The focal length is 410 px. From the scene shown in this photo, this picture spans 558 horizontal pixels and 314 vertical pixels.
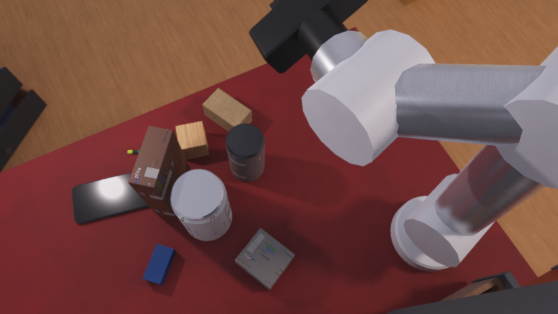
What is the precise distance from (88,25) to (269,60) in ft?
5.873

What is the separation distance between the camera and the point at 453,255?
0.613m

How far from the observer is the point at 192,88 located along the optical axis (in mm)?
1875

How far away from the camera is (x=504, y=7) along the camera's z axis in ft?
6.989

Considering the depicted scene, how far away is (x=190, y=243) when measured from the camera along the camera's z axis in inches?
29.31

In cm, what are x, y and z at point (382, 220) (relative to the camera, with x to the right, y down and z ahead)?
(19.4, 11.8, 77.5)

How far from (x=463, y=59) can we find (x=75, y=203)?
6.063 ft

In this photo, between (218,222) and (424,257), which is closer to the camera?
(218,222)

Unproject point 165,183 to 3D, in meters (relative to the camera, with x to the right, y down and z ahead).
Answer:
(-0.178, 0.041, 0.649)

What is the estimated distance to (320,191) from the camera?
0.792m

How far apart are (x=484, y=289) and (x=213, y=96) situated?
1.894 feet

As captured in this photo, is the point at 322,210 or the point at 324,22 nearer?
the point at 324,22

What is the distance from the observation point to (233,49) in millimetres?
1966

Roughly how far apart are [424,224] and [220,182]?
31.4 cm

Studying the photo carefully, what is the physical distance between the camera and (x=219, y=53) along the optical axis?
195.5 cm

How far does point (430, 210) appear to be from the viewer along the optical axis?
630mm

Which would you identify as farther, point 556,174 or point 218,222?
point 218,222
